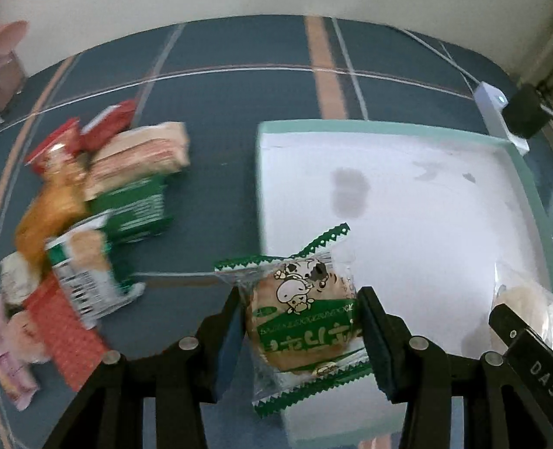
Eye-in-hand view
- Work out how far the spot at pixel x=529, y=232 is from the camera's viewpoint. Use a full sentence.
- The spot at pixel x=529, y=232 sits 21.7 cm from the camera.
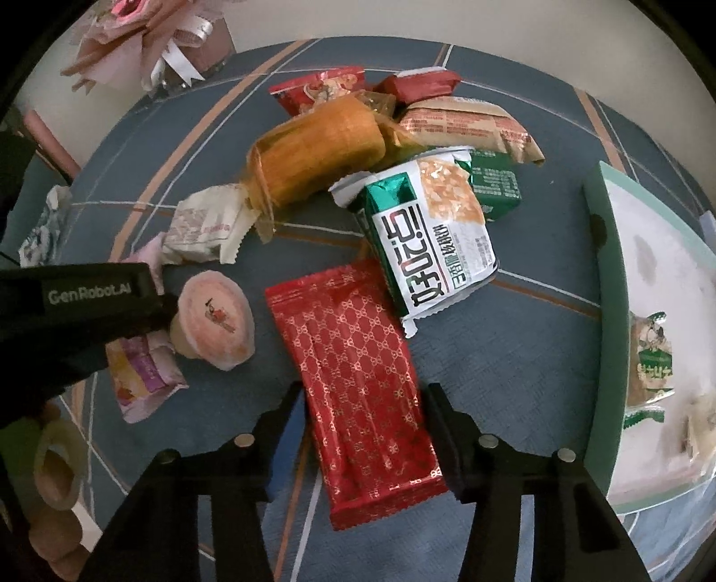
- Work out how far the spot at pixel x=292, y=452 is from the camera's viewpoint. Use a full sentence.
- The spot at pixel x=292, y=452 sits 8.3 cm from the camera.
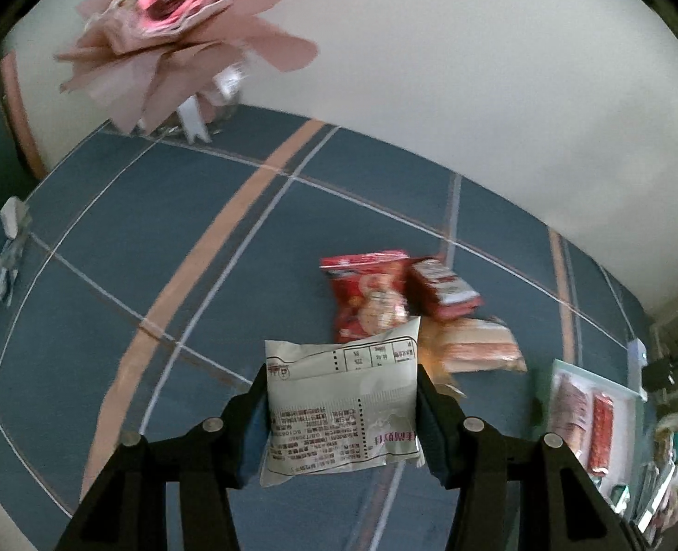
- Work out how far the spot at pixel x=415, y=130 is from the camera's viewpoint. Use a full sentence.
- The spot at pixel x=415, y=130 sits 37.5 cm from the camera.
